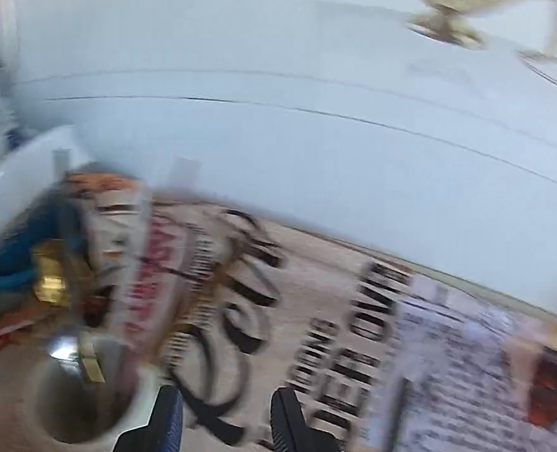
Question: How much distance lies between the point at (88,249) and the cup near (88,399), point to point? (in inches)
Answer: approximately 8 in

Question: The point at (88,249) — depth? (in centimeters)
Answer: approximately 38 cm

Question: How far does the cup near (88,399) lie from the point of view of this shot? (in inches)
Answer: approximately 9 in

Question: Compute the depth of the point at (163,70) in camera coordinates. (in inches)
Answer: approximately 13 in

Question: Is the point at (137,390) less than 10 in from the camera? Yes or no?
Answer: yes

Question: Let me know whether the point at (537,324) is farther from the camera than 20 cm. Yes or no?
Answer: yes

